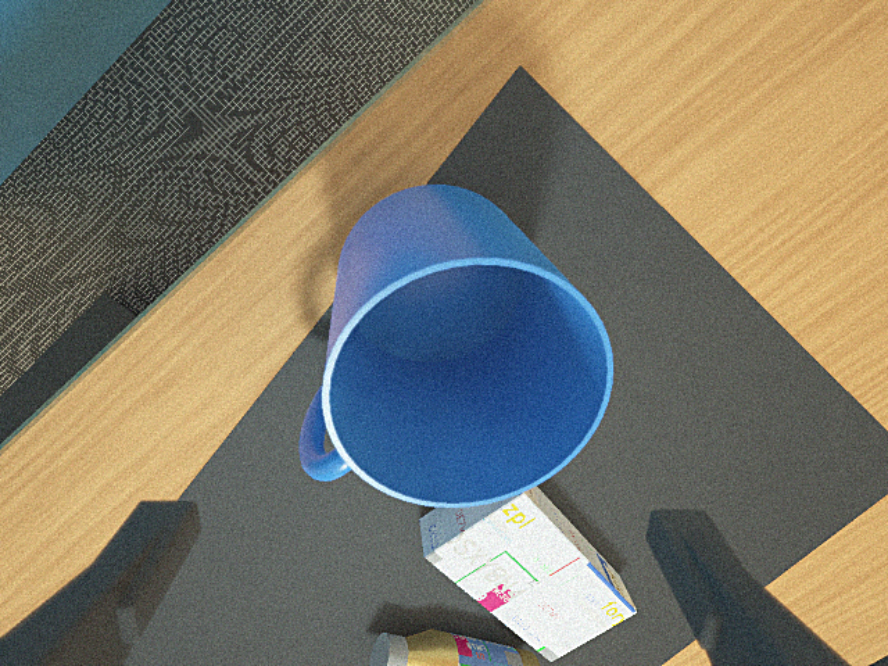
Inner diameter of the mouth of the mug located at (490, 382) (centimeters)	8.9
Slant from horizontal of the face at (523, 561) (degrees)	0
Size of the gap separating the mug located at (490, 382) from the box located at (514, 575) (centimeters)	7.5
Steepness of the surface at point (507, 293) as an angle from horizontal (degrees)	0
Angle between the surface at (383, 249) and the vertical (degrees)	1
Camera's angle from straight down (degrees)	28
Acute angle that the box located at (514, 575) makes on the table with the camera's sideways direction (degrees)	54
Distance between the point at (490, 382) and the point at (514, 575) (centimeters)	13.8
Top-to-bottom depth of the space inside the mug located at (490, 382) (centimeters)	9.7
